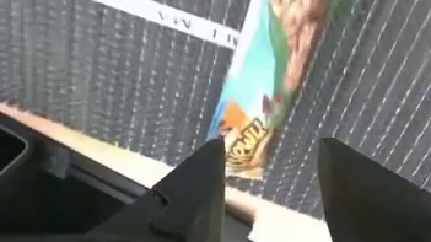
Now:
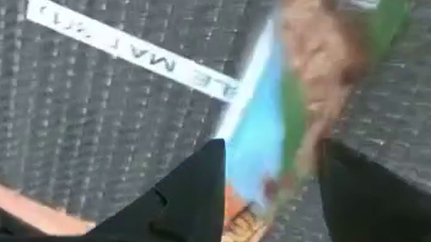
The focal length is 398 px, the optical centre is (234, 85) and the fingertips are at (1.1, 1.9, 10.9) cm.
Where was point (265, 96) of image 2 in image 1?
[258, 39]
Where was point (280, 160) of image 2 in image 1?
[273, 84]
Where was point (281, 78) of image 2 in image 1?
[268, 24]
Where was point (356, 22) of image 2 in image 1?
out of view
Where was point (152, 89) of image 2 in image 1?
[176, 43]
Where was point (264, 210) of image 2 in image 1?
[265, 124]
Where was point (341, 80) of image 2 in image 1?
[310, 19]
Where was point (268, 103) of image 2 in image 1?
[260, 44]
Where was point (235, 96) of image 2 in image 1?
[237, 43]
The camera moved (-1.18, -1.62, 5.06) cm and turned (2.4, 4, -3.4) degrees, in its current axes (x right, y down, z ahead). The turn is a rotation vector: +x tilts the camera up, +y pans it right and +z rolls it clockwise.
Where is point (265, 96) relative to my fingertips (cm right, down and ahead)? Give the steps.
Same point in image 1: (258, 39)
Lens distortion: small
Without the rotation = (258, 39) rotated by (-2.4, -4, 3.4) degrees = (232, 57)
Disparity in y = 57 - 96 = -39 px
Pixels from centre = 57 - 85 = -28 px
Depth = (focal length * move down - pixels from centre * move ahead) / disparity = (398 * (-1.62) - (-28) * 5.06) / (-39) = (-644.76 - (-141.68)) / (-39) = -503.08 / (-39) = 12.9 cm
Right of the camera = (x - centre x) * depth / focal length = (265 - 234) * 12.9 / 398 = 1.0 cm
Down from the camera = (y - centre y) * depth / focal length = (96 - 85) * 12.9 / 398 = 0.4 cm
From the fingertips = (right, down, depth) - fingertips = (1.0, 0.4, 12.9) - (1.1, 1.9, 10.9) = (-0.1, -1.5, 2.0) cm
Is that point where the fingertips would close? no
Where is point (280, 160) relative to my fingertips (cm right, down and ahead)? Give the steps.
Same point in image 1: (273, 84)
Lens distortion: small
Without the rotation = (273, 84) rotated by (-2.4, -4, 3.4) degrees = (245, 102)
Disparity in y = 102 - 160 = -58 px
Pixels from centre = 102 - 85 = 17 px
Depth = (focal length * move down - pixels from centre * move ahead) / disparity = (398 * (-1.62) - 17 * 5.06) / (-58) = (-644.76 - 86.02) / (-58) = -730.78 / (-58) = 12.6 cm
Right of the camera = (x - centre x) * depth / focal length = (280 - 234) * 12.6 / 398 = 1.5 cm
Down from the camera = (y - centre y) * depth / focal length = (160 - 85) * 12.6 / 398 = 2.4 cm
From the fingertips = (right, down, depth) - fingertips = (1.5, 2.4, 12.6) - (1.1, 1.9, 10.9) = (0.4, 0.5, 1.7) cm
Is that point where the fingertips would close? maybe
